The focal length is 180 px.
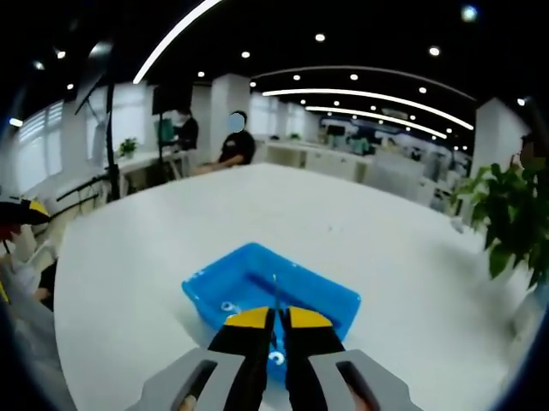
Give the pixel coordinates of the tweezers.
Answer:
(276, 294)

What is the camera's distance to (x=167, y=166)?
191.2 cm

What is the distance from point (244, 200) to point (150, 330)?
17.31 inches

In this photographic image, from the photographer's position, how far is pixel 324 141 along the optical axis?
464.0 centimetres

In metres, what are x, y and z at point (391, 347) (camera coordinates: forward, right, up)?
(0.151, 0.146, -0.166)

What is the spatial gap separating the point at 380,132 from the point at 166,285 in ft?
18.82

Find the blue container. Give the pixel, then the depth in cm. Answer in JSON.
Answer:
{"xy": [330, 295], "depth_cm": 19.4}

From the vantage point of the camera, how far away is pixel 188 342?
0.509ft

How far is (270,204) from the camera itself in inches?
20.88

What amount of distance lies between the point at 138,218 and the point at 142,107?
413.2 centimetres

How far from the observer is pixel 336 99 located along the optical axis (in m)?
4.37

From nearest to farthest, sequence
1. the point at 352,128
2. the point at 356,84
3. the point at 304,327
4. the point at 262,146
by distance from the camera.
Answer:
the point at 304,327, the point at 262,146, the point at 356,84, the point at 352,128

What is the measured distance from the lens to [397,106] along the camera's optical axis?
324.3cm

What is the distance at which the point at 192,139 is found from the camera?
2027mm

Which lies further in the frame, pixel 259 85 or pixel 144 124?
pixel 259 85

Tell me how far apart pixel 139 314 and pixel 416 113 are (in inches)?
214.99

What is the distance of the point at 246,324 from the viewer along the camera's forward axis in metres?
0.08

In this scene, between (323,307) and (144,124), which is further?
(144,124)

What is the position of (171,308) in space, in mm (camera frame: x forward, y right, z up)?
(192, -143, -124)
